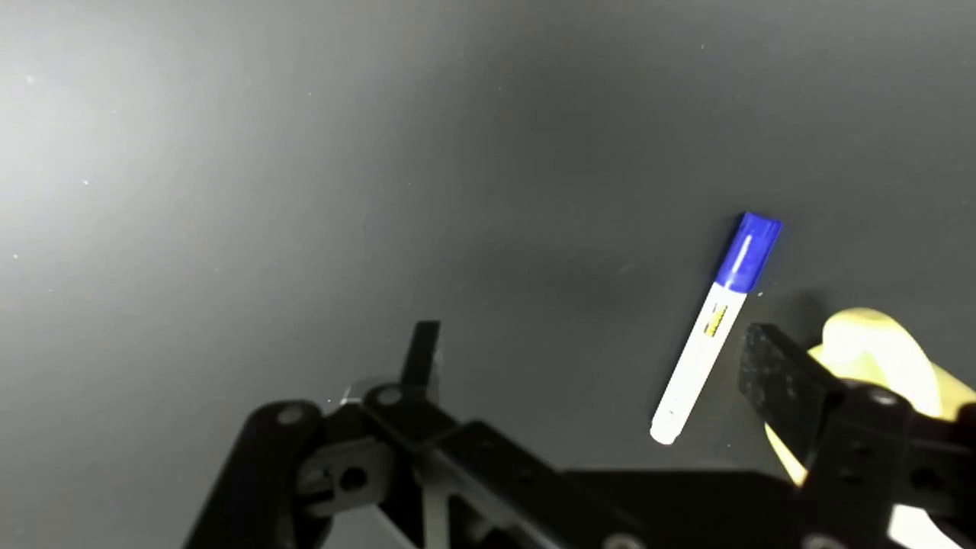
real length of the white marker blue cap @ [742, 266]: 1.4 inches.
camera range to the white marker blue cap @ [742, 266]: 10.4 inches.
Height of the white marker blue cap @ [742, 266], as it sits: 0.6 inches.
